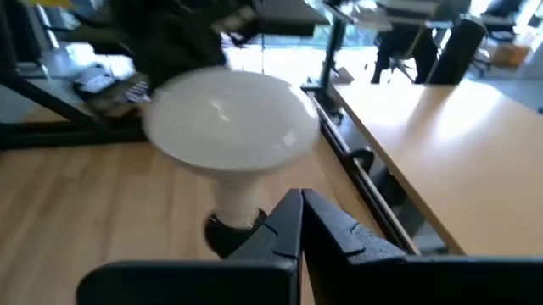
- Which one is more in the foreground, pixel x=131, y=51 or pixel x=400, y=246?
= pixel x=131, y=51
- I'm checking: pixel x=13, y=252 further than 20 centimeters from the camera?
= Yes
- How far does pixel x=62, y=270 lie from the point of view of this shot, in cm?
= 37.9
- Next, the distance between pixel x=13, y=252 and pixel x=400, y=246. In cm, please.
= 58.5
- Depth-wise, which is further back, pixel x=428, y=50 or pixel x=61, y=281?
= pixel x=428, y=50
- Please tell me the depth of pixel x=422, y=54 as seen from the camera. In cm, please.
= 236.2
- Give the 3D distance separating pixel x=428, y=50 and pixel x=422, y=54. In cm, please.
= 5.7
- Let me check the distance from pixel x=61, y=281 to pixel x=62, y=270. In cm, please.
= 1.7
